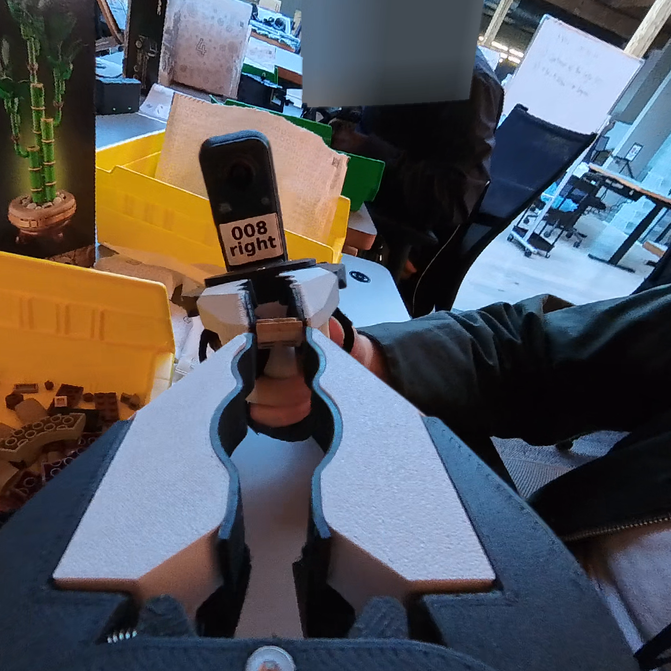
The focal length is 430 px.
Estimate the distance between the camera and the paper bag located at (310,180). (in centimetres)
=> 61.3 cm
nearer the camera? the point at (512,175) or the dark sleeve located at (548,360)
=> the dark sleeve located at (548,360)
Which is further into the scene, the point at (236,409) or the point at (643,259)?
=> the point at (643,259)
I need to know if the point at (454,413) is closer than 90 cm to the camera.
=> yes
